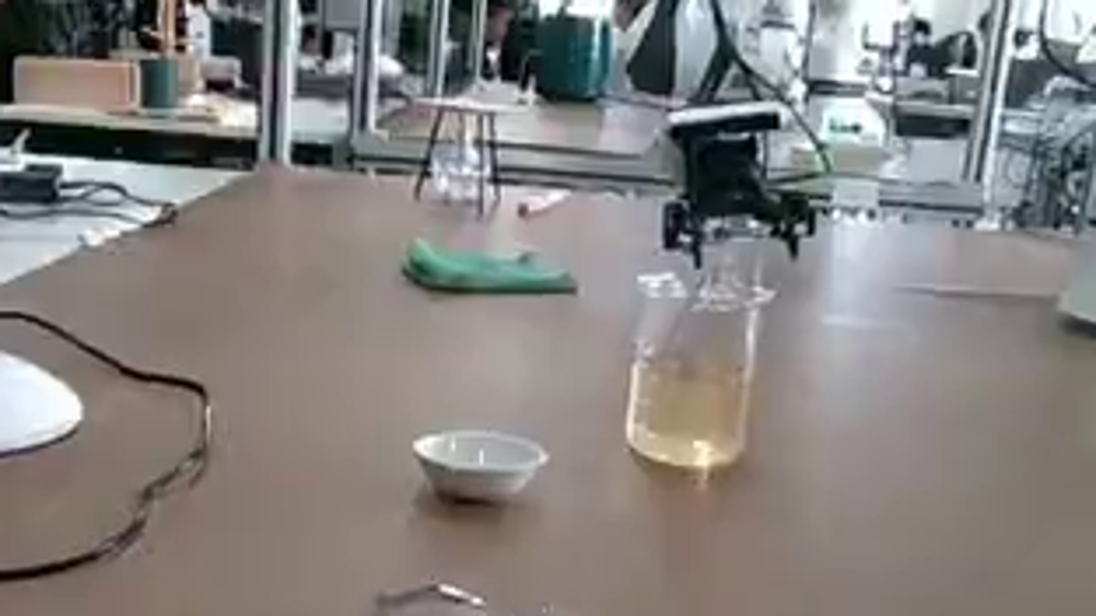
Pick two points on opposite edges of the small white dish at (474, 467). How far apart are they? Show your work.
Actual size ≈ 5.9 cm
Opposite edges: (421, 467), (540, 467)
Size in the image = 540 - 421 = 119 px
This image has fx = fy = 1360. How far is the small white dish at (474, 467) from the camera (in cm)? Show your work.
Depth = focal length * actual size / size in the image = 1360 * 5.9 / 119 = 67.4 cm
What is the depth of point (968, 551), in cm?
67.4
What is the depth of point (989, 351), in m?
1.124
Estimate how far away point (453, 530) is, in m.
0.651
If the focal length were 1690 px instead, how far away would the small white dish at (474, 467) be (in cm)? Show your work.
Depth = focal length * actual size / size in the image = 1690 * 5.9 / 119 = 83.8 cm
